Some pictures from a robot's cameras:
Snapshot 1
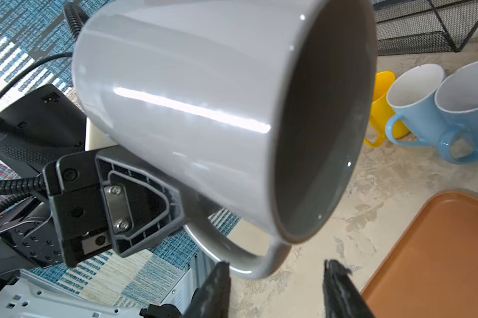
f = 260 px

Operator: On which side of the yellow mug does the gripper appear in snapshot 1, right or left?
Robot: left
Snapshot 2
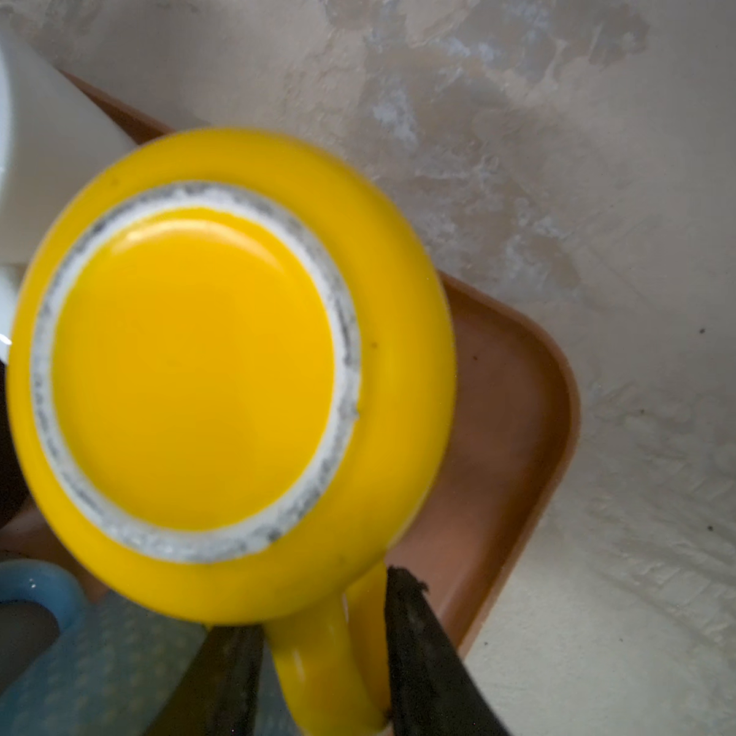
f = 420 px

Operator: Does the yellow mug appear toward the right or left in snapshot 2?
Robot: left
